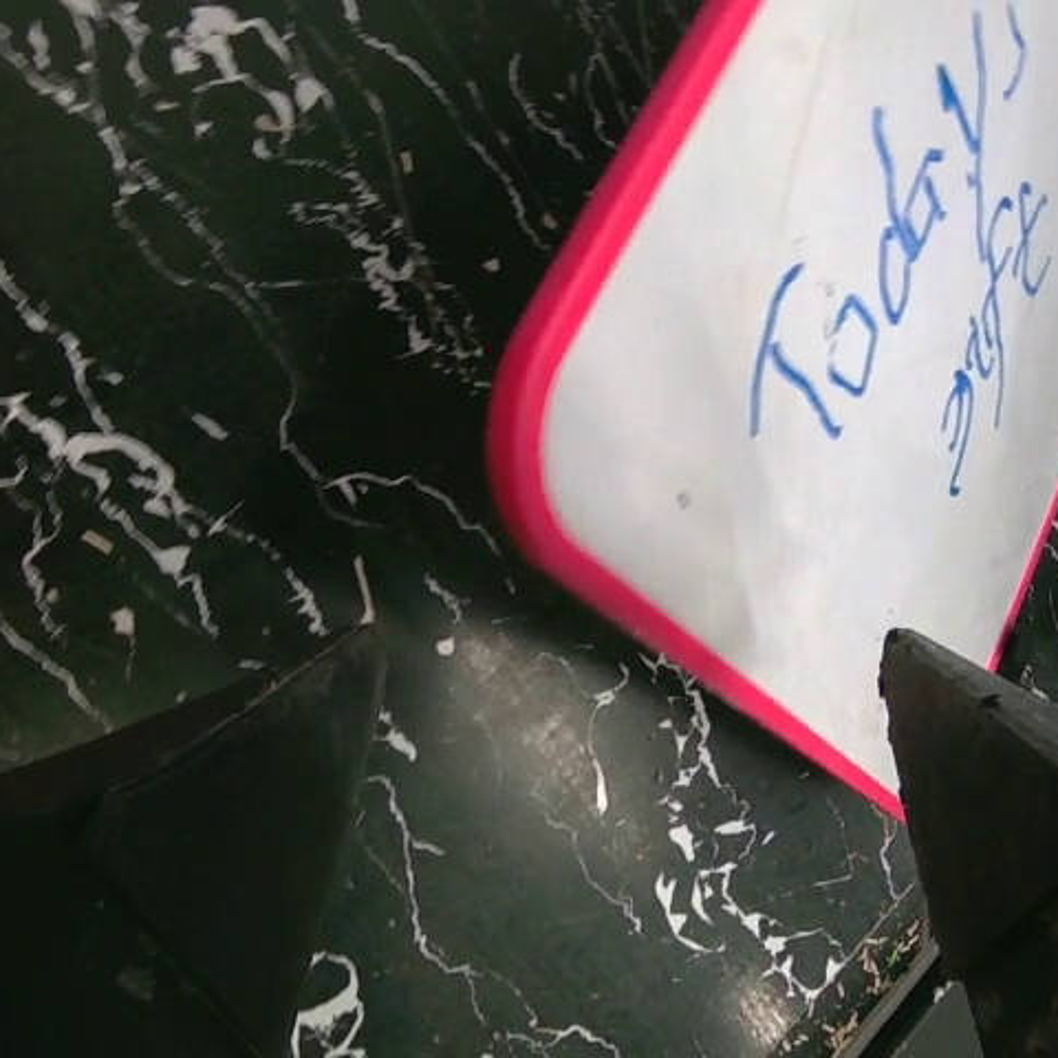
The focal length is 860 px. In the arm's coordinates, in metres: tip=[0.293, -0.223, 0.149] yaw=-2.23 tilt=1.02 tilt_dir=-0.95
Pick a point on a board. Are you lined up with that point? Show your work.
Board: pixel (801, 375)
Spot straight below the gripper: (624, 648)
Error right in the image ≈ 0.036 m
Error up in the image ≈ 0.052 m
Image right, in the arm's axes = (cos(yaw), sin(yaw)) = (cos(-2.23), sin(-2.23)) = (-0.612, -0.790)
Image up, in the arm's axes = (-sin(yaw), cos(yaw)) = (0.790, -0.612)
Move = error right × image right + error up × image up = 0.036 × (-0.612, -0.790) + 0.052 × (0.790, -0.612) = (0.019, -0.060) m
New position = tip + move = (0.293, -0.223) + (0.019, -0.060) = (0.312, -0.283) m
Length of the move = √(0.019² + (-0.060)²) = 0.063 m
Lined up (within 0.02 m)? 0.063 ≥ 0.02, so no
